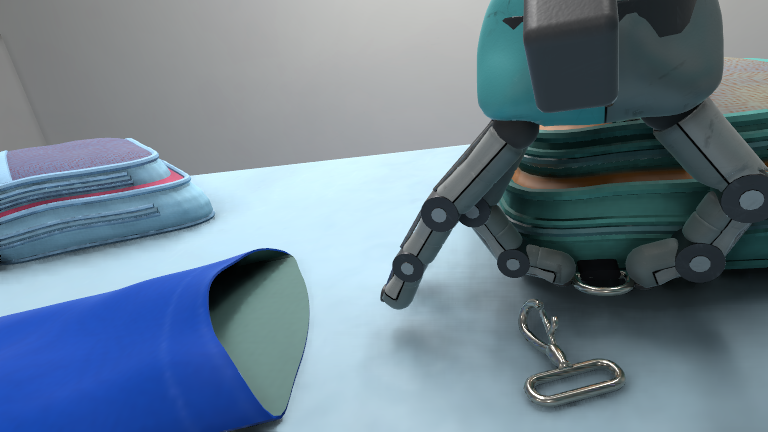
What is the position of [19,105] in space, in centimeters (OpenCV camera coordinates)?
(-227.1, -68.9, 323.8)

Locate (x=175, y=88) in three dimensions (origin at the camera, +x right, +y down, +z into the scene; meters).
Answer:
(-1.197, -0.732, 2.984)

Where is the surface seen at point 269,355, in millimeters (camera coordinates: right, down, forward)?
(-50, 61, 229)

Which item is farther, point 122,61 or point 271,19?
point 122,61

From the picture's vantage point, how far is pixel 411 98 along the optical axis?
2.647 meters

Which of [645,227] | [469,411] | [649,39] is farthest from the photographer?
[645,227]

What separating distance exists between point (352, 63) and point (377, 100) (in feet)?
0.736

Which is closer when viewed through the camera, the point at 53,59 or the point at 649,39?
the point at 649,39

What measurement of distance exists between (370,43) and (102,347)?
2.530 m

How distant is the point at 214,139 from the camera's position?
119.96 inches

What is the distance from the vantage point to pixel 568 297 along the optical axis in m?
0.231

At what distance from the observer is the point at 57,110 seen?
10.715 feet

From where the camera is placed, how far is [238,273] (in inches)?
12.55

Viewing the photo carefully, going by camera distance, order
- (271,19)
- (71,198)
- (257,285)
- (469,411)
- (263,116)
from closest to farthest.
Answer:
1. (469,411)
2. (257,285)
3. (71,198)
4. (271,19)
5. (263,116)

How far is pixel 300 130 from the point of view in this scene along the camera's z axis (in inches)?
113.35

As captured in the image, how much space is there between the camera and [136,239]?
42.4cm

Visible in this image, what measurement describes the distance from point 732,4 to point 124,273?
8.455 ft

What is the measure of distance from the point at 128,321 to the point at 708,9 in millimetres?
268

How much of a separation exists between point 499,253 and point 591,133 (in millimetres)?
63

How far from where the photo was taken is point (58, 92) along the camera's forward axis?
3211 mm

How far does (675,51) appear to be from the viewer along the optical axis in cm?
15.5

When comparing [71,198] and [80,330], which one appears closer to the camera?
[80,330]

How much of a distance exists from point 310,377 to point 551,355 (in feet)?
0.310
